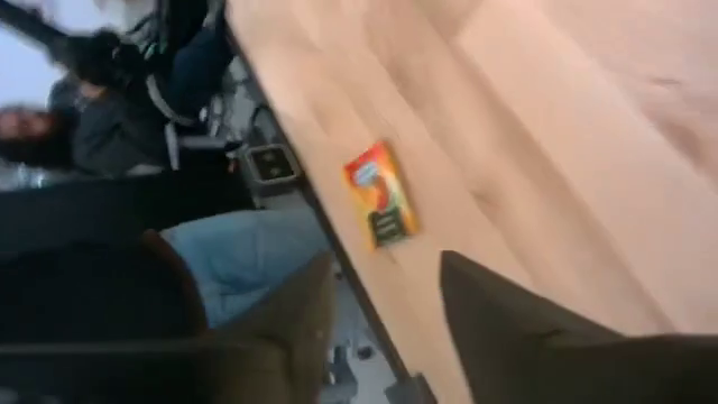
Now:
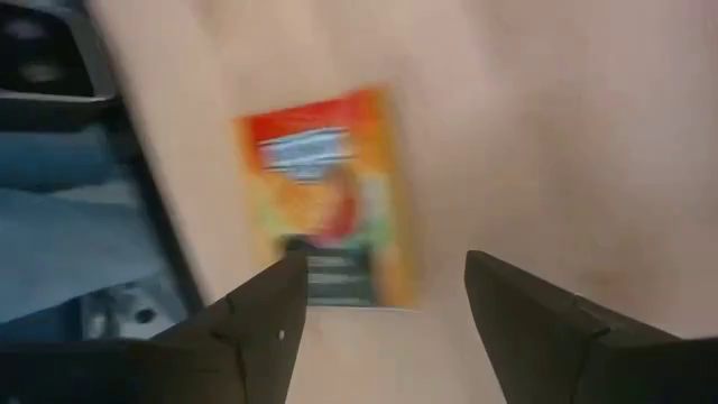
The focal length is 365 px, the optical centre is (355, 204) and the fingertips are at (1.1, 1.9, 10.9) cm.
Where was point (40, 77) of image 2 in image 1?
[275, 173]
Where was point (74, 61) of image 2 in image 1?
[285, 163]
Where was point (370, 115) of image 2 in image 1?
[384, 152]
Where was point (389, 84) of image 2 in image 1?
[388, 138]
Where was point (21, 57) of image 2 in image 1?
[269, 167]
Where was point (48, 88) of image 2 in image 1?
[277, 175]
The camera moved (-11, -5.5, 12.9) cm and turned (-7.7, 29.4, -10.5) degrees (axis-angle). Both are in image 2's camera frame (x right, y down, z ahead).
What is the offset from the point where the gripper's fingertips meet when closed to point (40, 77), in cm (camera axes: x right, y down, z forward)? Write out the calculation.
Same point in image 1: (275, 173)
Lens distortion: small, but the shift is too small to rely on once the turn is undone
Estimated depth: about 14.1 cm
Right of the camera = (x - centre x) * depth / focal length = (40 - 355) * 14.1 / 365 = -12.2 cm
Down from the camera = (y - centre y) * depth / focal length = (77 - 204) * 14.1 / 365 = -4.9 cm
Offset = (right, down, depth) - fingertips = (-12.2, -4.9, 14.1) - (1.1, 1.9, 10.9) = (-13.3, -6.8, 3.2) cm
If I closed now, would that point be between the fingertips? no
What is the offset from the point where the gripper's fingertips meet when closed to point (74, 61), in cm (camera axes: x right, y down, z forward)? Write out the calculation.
Same point in image 1: (285, 163)
Lens distortion: small, but the shift is too small to rely on once the turn is undone
Estimated depth: about 15.3 cm
Right of the camera: about -11.9 cm
Down from the camera: about -6.1 cm
Offset = (right, down, depth) - fingertips = (-11.9, -6.1, 15.3) - (1.1, 1.9, 10.9) = (-13.0, -8.0, 4.4) cm
If I closed now, would that point be between the fingertips? no
